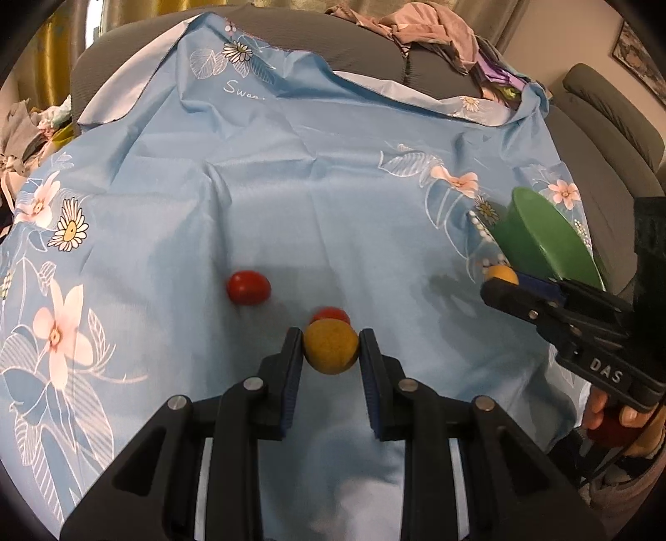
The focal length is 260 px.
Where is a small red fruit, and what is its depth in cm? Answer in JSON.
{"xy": [248, 288], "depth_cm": 16.4}
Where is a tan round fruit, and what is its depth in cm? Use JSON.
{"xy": [329, 341], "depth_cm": 10.6}
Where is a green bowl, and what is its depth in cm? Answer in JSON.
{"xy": [535, 237], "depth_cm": 19.9}
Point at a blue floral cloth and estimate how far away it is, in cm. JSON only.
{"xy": [248, 156], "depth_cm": 22.4}
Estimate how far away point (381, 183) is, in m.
0.289
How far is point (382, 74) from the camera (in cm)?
44.6
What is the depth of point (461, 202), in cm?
27.3
